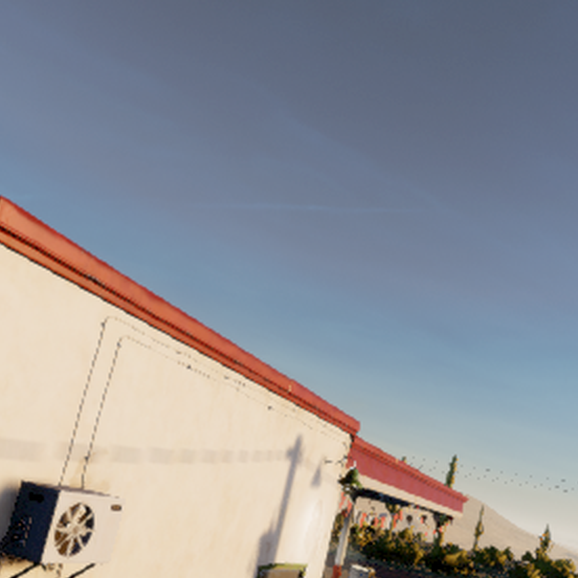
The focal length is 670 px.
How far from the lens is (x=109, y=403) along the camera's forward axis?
5.90 meters

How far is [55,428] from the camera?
17.5ft

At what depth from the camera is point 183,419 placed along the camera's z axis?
689cm

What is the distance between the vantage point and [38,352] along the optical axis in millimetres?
5183

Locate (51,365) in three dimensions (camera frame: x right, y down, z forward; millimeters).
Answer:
(-1816, 642, 5294)

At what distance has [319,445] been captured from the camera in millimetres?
10212

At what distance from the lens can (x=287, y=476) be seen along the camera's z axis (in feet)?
30.4

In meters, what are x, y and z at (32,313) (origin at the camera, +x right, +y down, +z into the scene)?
(-1.87, 0.23, 5.12)

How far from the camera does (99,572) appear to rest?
584cm

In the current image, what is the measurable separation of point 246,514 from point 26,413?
3.95m

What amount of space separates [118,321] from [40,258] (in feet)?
3.39

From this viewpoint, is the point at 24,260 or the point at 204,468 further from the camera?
the point at 204,468

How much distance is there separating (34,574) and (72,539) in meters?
0.60

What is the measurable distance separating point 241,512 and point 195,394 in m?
2.01

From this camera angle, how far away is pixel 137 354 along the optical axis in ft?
20.3

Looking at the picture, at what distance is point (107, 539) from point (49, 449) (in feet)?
2.83

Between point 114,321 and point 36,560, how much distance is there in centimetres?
207

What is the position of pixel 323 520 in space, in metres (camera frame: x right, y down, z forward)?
(0.59, 3.90, 10.64)

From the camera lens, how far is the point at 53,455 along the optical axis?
17.5ft
